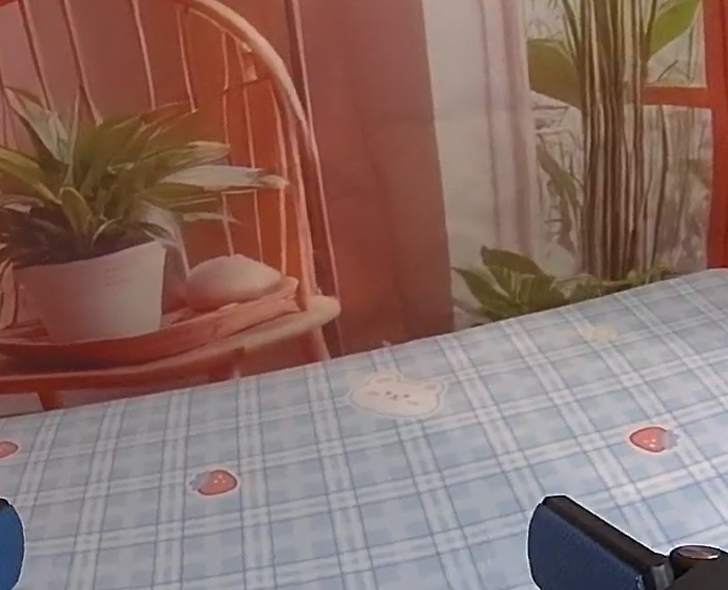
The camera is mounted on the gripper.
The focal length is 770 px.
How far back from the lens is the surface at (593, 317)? 599 mm
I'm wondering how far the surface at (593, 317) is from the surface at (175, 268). 376 mm
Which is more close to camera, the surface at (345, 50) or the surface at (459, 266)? The surface at (345, 50)
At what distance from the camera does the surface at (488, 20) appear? 659 mm
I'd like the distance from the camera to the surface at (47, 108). 618 mm
